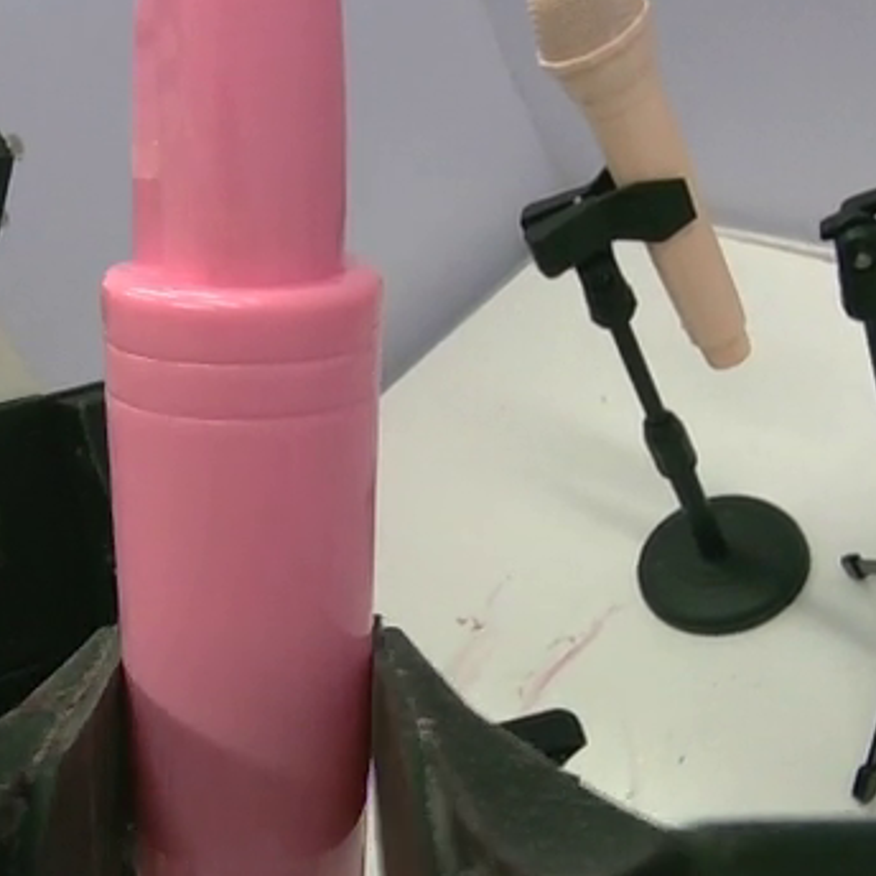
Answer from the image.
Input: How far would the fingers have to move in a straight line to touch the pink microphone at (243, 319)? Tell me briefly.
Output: The Euclidean distance from the gripper fingertips to the pink microphone at (243, 319) is 0.060m.
